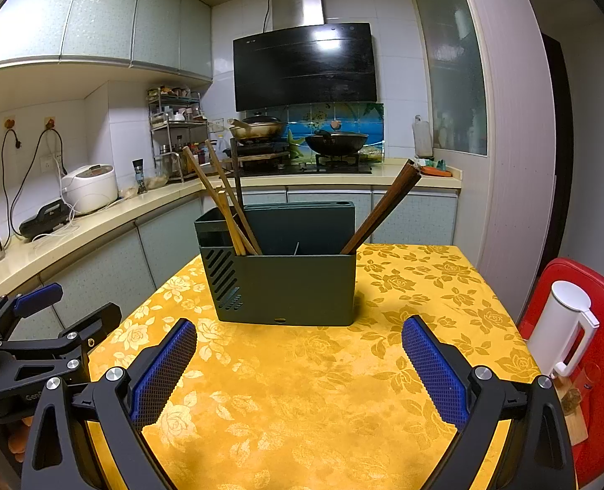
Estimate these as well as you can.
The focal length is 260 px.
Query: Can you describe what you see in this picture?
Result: A dark green utensil holder with chopsticks stands on a table with a yellow floral cloth in a kitchen, with open gripper jaws in front and a counter, stove and cabinets behind.
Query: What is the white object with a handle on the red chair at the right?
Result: A white pitcher or kettle
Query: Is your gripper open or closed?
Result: The gripper is open.
Query: Verify: the point at [205, 232] has smaller depth from the camera than the point at [131, 134]. Return JSON.
Result: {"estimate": true}
Query: How much farther than the yellow floral-patterned tablecloth @ [301, 414] is the point at [404, 252] from the camera (inches)? No need to be exact. Return JSON.
Result: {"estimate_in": 13}
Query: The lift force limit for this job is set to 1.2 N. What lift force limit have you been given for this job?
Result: 1.2 N
Query: Estimate the true distance between the point at [205, 232] and the yellow floral-patterned tablecloth @ [301, 414]. Answer in inches. No need to be exact. Return JSON.
Result: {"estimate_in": 10}
